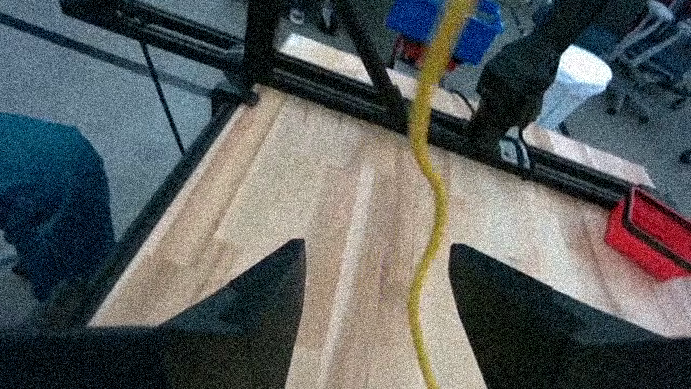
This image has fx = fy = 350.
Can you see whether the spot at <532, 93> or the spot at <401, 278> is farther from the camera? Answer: spot at <532, 93>
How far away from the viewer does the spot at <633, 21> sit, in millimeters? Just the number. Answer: 2292
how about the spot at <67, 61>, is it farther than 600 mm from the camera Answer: yes
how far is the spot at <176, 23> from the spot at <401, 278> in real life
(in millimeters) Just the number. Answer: 499
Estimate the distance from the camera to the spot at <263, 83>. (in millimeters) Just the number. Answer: 521
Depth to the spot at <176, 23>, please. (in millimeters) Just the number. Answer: 530
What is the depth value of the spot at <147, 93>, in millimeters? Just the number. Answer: 1504
